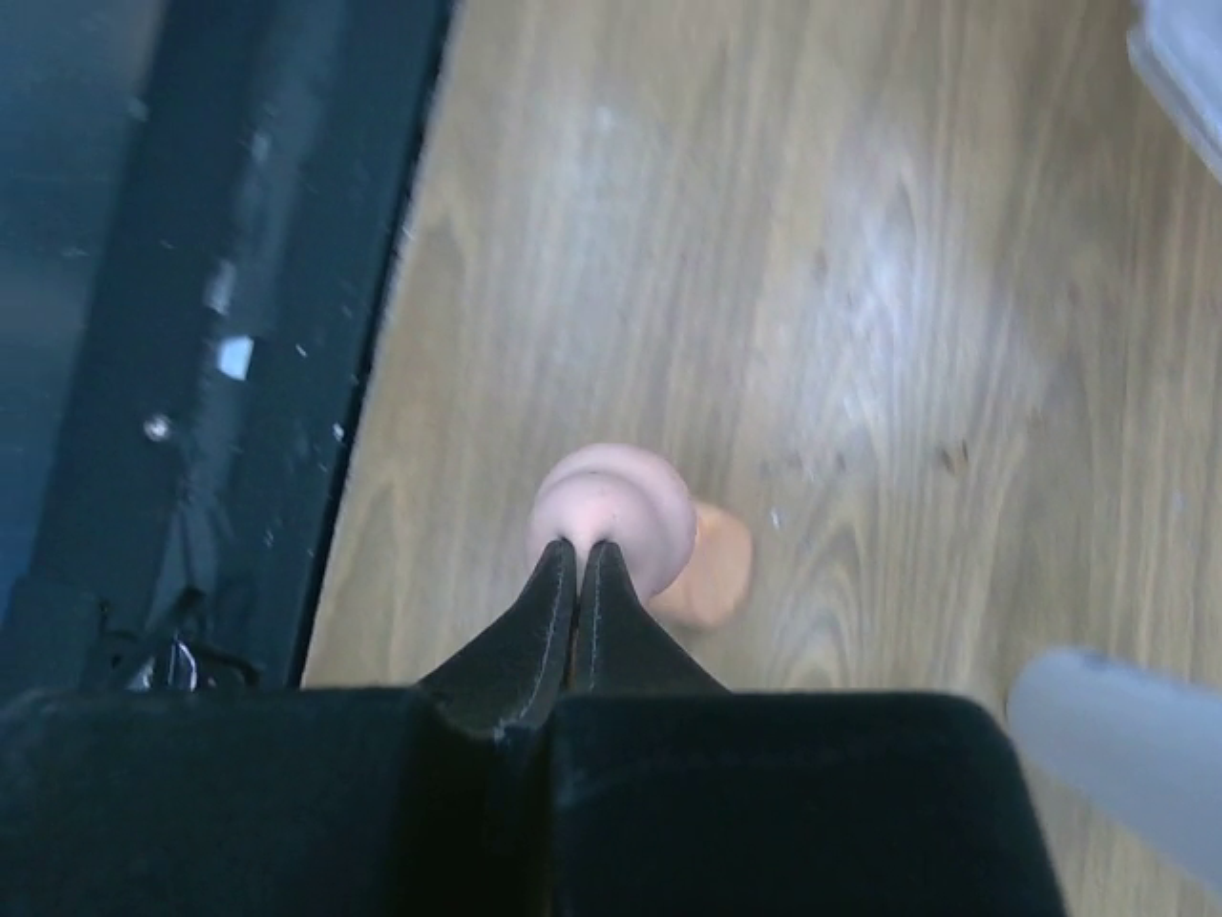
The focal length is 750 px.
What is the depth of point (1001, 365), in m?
0.261
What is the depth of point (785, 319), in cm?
27.3
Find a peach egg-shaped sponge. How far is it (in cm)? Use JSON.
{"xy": [613, 491], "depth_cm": 14.9}
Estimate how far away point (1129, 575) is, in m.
0.250
